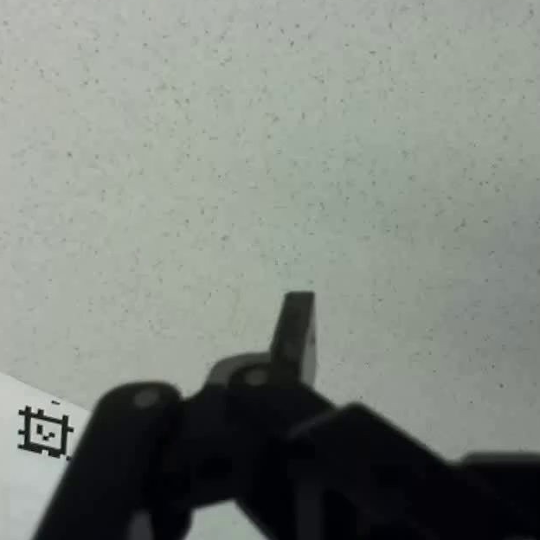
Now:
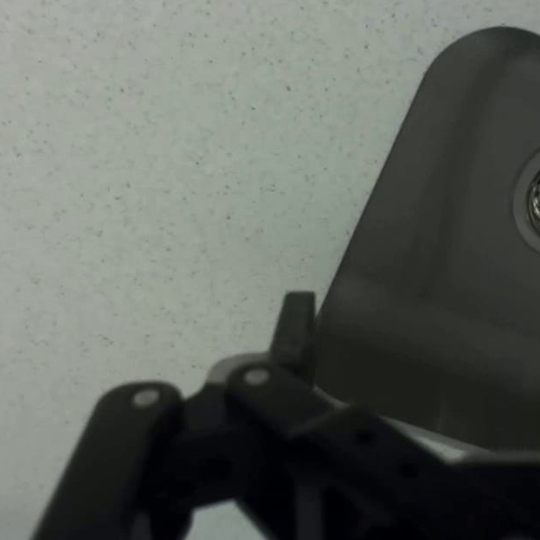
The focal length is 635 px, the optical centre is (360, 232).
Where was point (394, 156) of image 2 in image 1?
out of view
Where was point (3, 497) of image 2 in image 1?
out of view
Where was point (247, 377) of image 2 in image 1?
on the gripper
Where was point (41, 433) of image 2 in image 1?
out of view
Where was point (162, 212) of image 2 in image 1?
hidden
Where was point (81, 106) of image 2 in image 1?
hidden
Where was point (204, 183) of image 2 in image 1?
hidden
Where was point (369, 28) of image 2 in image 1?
out of view
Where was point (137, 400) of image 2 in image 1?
on the gripper
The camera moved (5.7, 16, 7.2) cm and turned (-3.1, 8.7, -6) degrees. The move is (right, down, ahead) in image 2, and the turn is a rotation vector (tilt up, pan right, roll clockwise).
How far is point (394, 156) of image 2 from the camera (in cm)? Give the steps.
Match in image 1: out of view, so can't triangulate
Depth ≈ 36.6 cm
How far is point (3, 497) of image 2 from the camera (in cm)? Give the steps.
Match in image 1: out of view, so can't triangulate
Depth ≈ 45.9 cm
